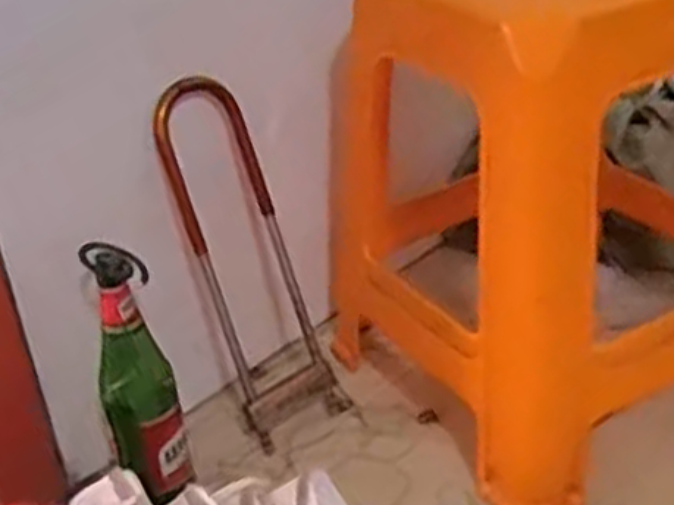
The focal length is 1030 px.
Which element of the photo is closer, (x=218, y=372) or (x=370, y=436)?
(x=370, y=436)

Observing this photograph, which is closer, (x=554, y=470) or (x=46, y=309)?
(x=554, y=470)

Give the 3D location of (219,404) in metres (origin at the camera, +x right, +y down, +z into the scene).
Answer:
(-0.128, 0.165, 1.114)

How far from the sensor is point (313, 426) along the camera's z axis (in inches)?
42.06

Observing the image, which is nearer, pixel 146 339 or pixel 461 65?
pixel 146 339

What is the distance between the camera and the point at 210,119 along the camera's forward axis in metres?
1.05

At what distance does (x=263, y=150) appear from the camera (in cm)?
134.9

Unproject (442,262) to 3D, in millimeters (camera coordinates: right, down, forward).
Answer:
(138, 12, 1350)

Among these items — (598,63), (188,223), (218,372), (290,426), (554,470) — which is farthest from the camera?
(218,372)

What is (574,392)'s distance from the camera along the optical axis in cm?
93.6

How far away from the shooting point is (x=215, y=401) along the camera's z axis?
112.1 centimetres

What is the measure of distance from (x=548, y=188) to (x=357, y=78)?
312 millimetres

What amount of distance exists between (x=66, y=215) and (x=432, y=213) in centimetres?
43.9

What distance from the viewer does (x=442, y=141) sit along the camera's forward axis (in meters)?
1.17

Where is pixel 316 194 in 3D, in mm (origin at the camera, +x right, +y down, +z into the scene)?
(-28, -79, 1396)

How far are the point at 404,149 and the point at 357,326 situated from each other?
227mm

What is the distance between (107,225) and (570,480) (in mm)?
570

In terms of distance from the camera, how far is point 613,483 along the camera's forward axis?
0.99m

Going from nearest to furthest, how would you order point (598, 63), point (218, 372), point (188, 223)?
point (598, 63) → point (188, 223) → point (218, 372)

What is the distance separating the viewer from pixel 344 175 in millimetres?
1208

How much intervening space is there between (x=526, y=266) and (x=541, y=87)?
5.94 inches

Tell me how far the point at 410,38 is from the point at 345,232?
11.37 inches

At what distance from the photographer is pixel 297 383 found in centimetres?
110.0
